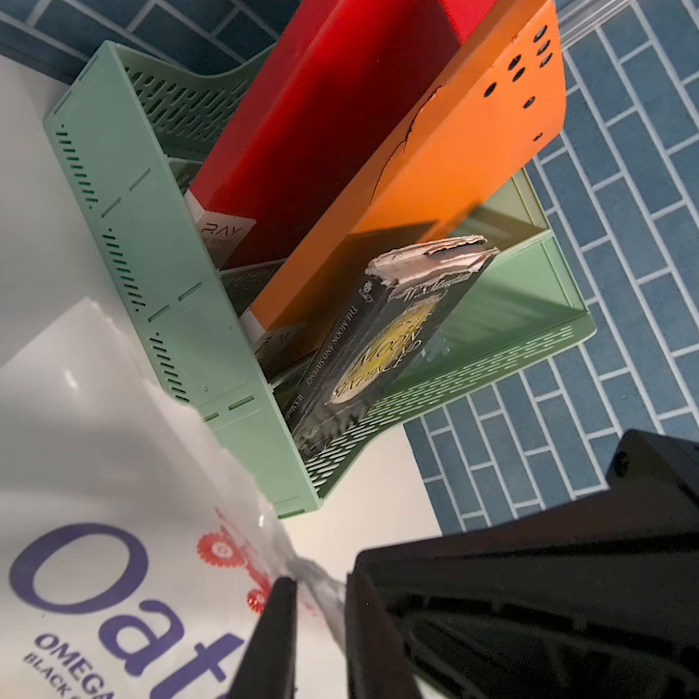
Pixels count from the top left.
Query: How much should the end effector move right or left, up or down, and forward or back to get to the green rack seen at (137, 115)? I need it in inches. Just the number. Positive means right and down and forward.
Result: [-4.7, -2.8, +10.1]
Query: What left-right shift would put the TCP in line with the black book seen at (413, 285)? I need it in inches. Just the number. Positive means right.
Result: +2.1
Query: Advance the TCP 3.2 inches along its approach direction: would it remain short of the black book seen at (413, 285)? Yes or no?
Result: Yes.
